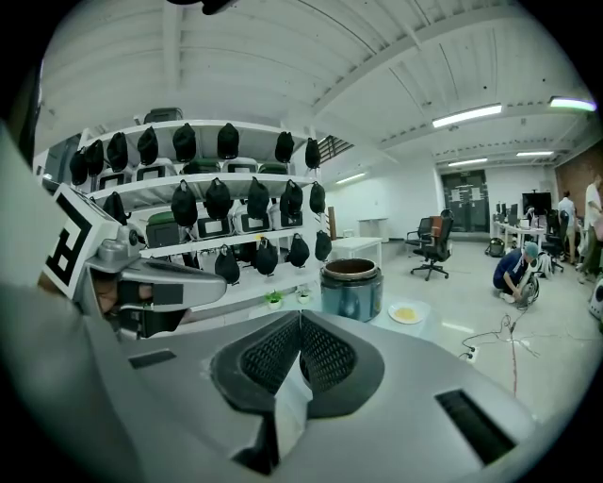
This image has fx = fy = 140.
Which of the point at (x=357, y=281) or the point at (x=284, y=187) is the shorter distance from the camera?
point at (x=357, y=281)
How far is it from the open pot at (x=350, y=282) over to the point at (x=254, y=121) (cm)? Leave out the unit.
233.1
30 cm — is the open pot at (x=350, y=282) closer than that to the camera? (Y/N)
N
What's the distance to the point at (x=254, y=121) from the camera position (cm)? Leave out the unit.
161.3
